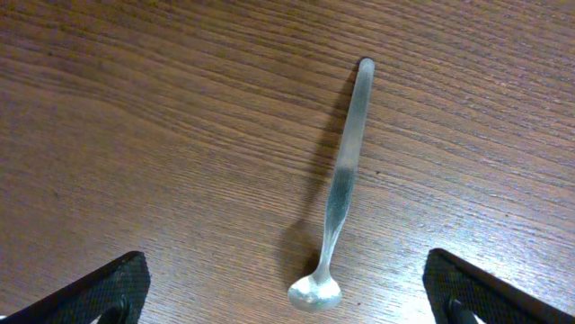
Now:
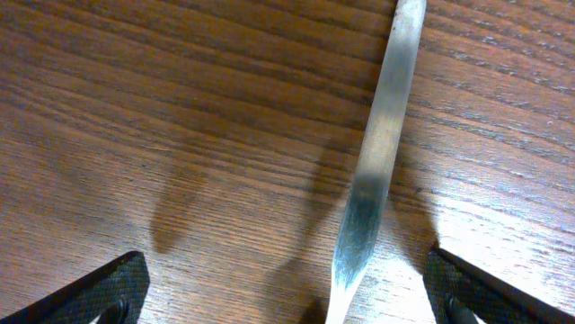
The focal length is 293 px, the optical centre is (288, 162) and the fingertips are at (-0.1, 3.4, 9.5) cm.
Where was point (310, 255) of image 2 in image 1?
[311, 217]
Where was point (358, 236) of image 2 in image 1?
[340, 196]
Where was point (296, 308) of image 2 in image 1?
[301, 258]
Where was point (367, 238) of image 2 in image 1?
[345, 197]
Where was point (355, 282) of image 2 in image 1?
[338, 228]
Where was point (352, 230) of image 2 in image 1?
[335, 193]
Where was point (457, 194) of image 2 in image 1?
[402, 176]
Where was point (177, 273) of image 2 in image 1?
[220, 230]
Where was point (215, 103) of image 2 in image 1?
[257, 116]
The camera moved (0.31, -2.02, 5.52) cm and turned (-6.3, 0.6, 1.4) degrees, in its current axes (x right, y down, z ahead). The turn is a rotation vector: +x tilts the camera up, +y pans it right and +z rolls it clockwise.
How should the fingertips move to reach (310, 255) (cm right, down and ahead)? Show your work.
Match in image 1: (311, 217)
Lens distortion: small
Without the rotation = (311, 217) rotated by (6.3, -0.6, -1.4) degrees = (309, 184)
Shift in y = 184 - 255 = -71 px
Pixels from centre = 184 - 162 = 22 px
Depth = (focal length × move down - pixels from centre × move ahead) / shift = (293 × (-2.02) - 22 × 5.52) / (-71) = (-591.86 - 121.44) / (-71) = -713.3 / (-71) = 10.0 cm
Right of the camera = (x - centre x) × depth / focal length = (310 - 288) × 10.0 / 293 = 0.8 cm
Down from the camera = (y - centre y) × depth / focal length = (255 - 162) × 10.0 / 293 = 3.2 cm
From the fingertips = (right, down, depth) - fingertips = (0.8, 3.2, 10.0) - (-0.1, 3.4, 9.5) = (0.9, -0.2, 0.5) cm
Is that point where the fingertips would close? maybe
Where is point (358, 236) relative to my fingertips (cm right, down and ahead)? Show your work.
Match in image 1: (340, 196)
Lens distortion: small
Without the rotation = (340, 196) rotated by (6.3, -0.6, -1.4) degrees = (337, 162)
Shift in y = 162 - 236 = -74 px
Pixels from centre = 162 - 162 = 0 px
Depth = (focal length × move down - pixels from centre × move ahead) / shift = (293 × (-2.02) - 0 × 5.52) / (-74) = (-591.86 - 0) / (-74) = -591.86 / (-74) = 8.0 cm
Right of the camera = (x - centre x) × depth / focal length = (358 - 288) × 8.0 / 293 = 1.9 cm
Down from the camera = (y - centre y) × depth / focal length = (236 - 162) × 8.0 / 293 = 2.0 cm
From the fingertips = (right, down, depth) - fingertips = (1.9, 2.0, 8.0) - (-0.1, 3.4, 9.5) = (2.0, -1.4, -1.5) cm
Is that point where the fingertips would close? no
